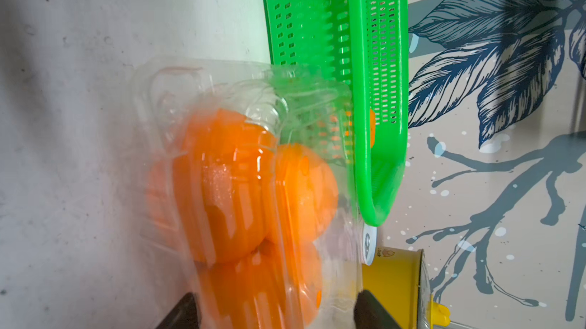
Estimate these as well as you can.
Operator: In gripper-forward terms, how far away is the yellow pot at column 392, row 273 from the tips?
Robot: 19.4 centimeters
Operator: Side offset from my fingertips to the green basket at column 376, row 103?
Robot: 15.5 centimeters right
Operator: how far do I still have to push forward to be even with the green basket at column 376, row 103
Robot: 33.1 centimeters
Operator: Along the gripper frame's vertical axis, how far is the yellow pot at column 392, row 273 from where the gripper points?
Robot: 20.6 centimeters down
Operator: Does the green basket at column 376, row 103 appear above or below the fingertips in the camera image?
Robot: above
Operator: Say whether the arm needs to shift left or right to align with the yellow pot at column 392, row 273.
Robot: right
